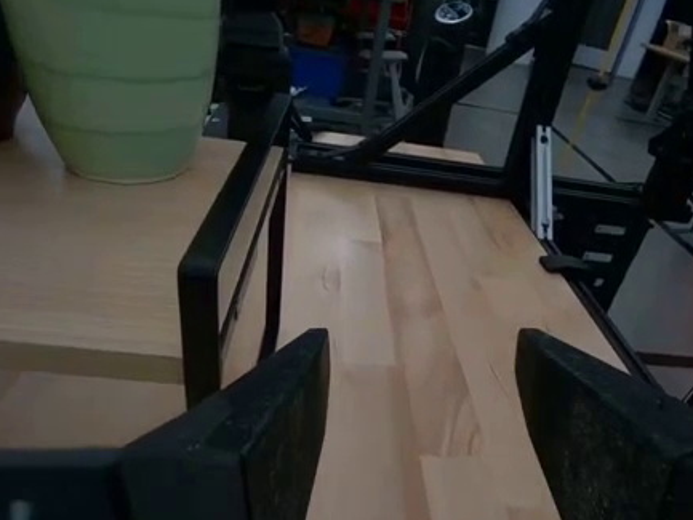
Q: the depth at the spot at <490, 439>? A rough figure will do.
A: 13 inches.
Q: the depth at the spot at <373, 10>? A rough figure will do.
A: 118 inches.
Q: the depth at the spot at <594, 488>? A rough figure will do.
A: 3 inches.
Q: the depth at the spot at <205, 29>? A rough figure will do.
A: 9 inches.
Q: the depth at the spot at <501, 416>? A rough figure will do.
A: 14 inches.
Q: the depth at the spot at <45, 421>? A rough figure will do.
A: 12 inches.
Q: Work out how far the spot at <42, 8> is from the camera's viewpoint. A rough figure will do.
A: 8 inches.
